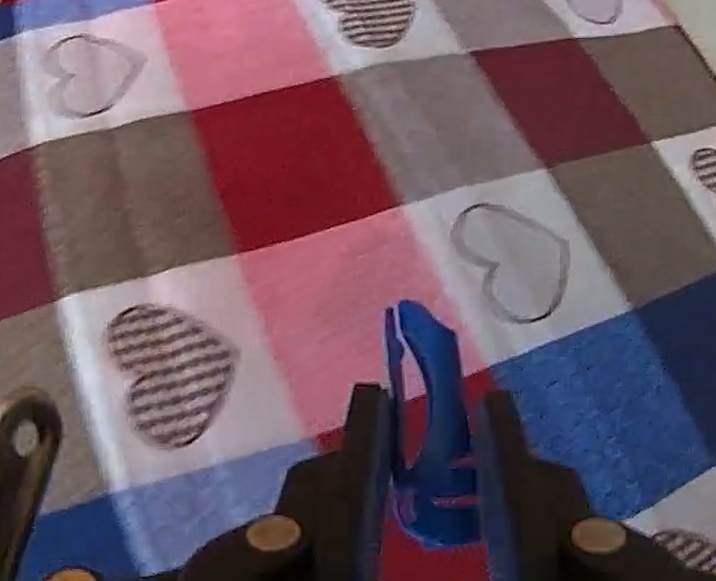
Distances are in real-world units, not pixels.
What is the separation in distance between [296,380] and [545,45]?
0.227 meters

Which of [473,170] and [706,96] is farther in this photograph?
[706,96]

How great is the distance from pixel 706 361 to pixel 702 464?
48 millimetres

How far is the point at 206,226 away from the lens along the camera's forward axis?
264 mm

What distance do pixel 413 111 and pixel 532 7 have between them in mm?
119

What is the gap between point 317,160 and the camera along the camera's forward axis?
0.931 feet

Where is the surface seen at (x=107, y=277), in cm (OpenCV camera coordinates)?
(-9.9, -0.4, 24.9)

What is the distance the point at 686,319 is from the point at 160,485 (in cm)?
22.9

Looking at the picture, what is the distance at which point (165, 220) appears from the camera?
0.263 m

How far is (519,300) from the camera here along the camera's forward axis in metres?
0.265

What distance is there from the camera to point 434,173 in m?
0.287

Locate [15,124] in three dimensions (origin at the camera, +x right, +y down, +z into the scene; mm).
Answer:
(-161, -73, 273)

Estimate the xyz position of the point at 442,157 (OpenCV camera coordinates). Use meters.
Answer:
(0.037, -0.059, 0.292)

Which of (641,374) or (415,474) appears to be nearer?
(415,474)

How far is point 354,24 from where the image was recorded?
0.320 meters

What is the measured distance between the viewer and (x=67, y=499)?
0.697 ft

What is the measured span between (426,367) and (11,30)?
30.0cm

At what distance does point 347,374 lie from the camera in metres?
0.245

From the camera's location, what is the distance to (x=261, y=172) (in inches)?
10.95

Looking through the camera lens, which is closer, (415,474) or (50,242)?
(415,474)

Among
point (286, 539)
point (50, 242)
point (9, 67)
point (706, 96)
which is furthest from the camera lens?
point (706, 96)

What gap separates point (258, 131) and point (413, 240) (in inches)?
3.34

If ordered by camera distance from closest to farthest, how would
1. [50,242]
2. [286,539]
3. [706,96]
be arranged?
[286,539] < [50,242] < [706,96]
